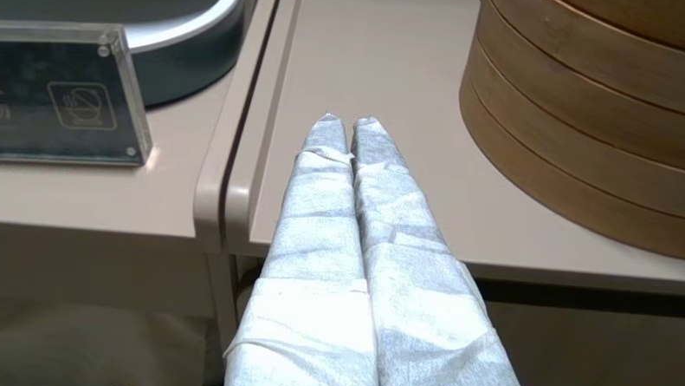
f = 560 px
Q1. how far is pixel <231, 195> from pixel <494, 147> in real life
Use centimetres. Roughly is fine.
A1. Roughly 15 cm.

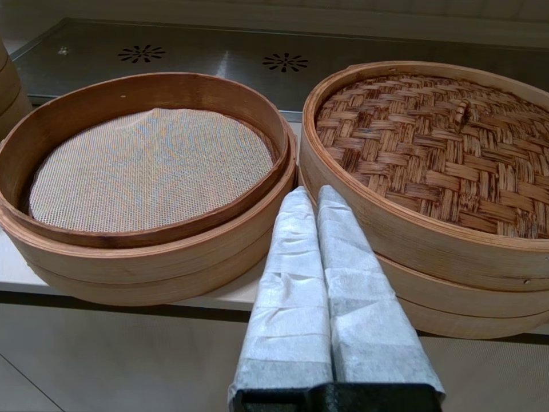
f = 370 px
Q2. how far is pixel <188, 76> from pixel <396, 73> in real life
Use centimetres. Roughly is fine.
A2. Roughly 25 cm.

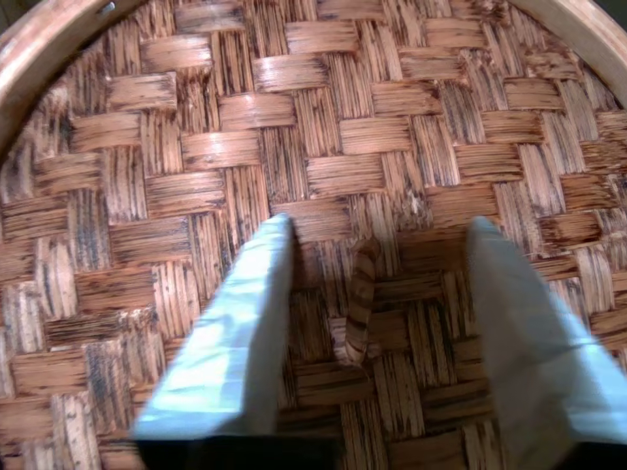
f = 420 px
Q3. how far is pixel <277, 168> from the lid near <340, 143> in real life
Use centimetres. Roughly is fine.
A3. Roughly 2 cm.

